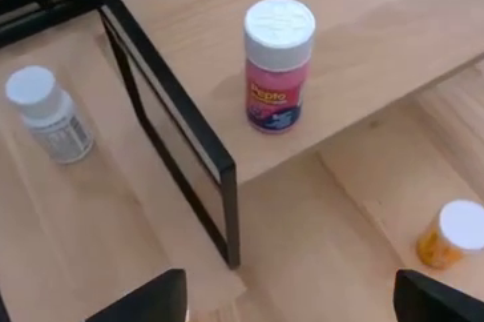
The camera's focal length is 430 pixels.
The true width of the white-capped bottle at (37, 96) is 4.6 centimetres.
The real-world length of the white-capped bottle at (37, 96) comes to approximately 10.0 centimetres.
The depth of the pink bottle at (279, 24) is 23.0 centimetres.
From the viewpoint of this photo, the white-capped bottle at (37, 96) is 37.2 centimetres away.
